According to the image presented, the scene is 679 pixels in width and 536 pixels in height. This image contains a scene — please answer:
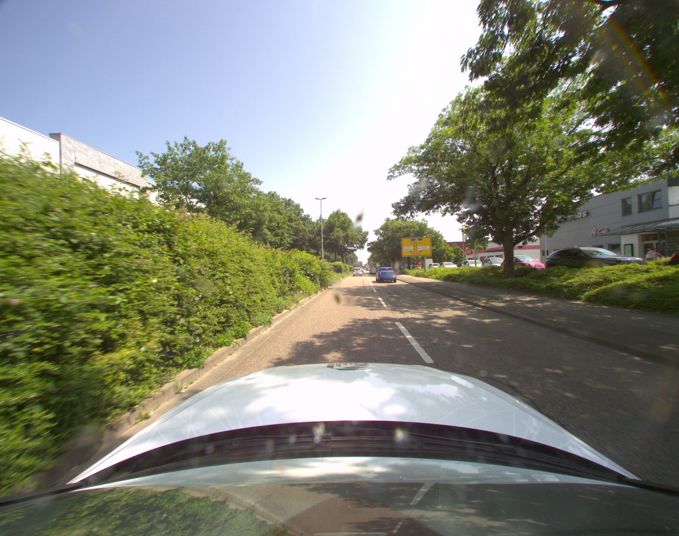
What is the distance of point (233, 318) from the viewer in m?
5.05

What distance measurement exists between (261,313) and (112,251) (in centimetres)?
406

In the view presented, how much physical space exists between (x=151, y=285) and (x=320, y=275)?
13.3m

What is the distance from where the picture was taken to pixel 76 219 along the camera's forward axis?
261cm

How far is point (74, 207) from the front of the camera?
8.67 feet

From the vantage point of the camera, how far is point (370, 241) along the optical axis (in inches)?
2477

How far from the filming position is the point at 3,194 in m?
2.04

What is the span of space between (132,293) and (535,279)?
48.4 feet

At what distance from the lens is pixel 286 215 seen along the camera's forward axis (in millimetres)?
42167

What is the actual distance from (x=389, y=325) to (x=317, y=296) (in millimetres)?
7844

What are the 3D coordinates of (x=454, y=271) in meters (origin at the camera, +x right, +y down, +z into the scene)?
(10.00, 0.43, 23.06)

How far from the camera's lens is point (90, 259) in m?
2.47

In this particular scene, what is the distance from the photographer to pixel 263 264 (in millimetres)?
7548

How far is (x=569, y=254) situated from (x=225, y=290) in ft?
57.4

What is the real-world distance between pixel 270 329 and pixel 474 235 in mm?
16786

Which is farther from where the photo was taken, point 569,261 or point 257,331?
point 569,261

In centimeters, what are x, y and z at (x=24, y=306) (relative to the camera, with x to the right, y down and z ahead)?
(-235, 29, 187)

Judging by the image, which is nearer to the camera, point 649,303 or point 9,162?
point 9,162

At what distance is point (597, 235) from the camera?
90.0 feet

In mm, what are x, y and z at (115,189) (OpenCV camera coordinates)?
(-3244, -1072, 3599)

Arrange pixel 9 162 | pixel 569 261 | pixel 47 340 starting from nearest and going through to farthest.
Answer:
1. pixel 47 340
2. pixel 9 162
3. pixel 569 261

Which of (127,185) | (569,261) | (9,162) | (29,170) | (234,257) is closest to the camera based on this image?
(9,162)
